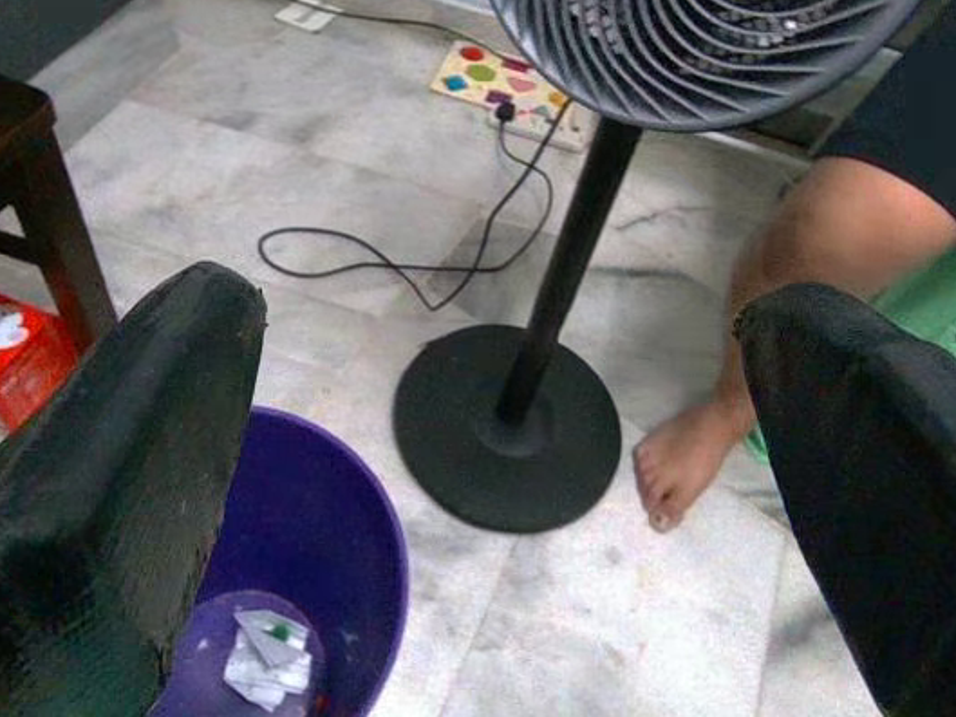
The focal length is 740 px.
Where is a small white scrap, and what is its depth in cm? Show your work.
Pixel: (268, 667)
Endpoints: (229, 654), (311, 669)
Span in the image = sqrt((311 - 229)^2 + (669 - 654)^2) = 83 px
Physical span: about 8.1 cm
Depth = focal length * physical span / span in the image = 740 * 8.1 / 83 = 72.2 cm
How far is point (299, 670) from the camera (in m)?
0.72
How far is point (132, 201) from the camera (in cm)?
111.0
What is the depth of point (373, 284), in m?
1.07
